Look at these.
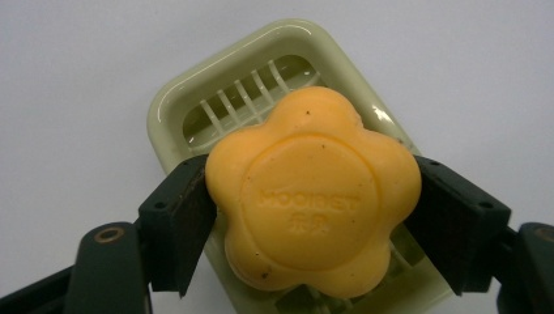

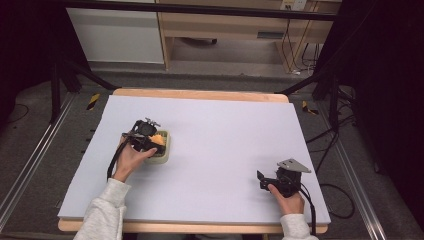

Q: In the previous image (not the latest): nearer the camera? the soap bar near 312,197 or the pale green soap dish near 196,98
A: The soap bar
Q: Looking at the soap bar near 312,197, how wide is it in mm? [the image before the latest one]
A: 54 millimetres
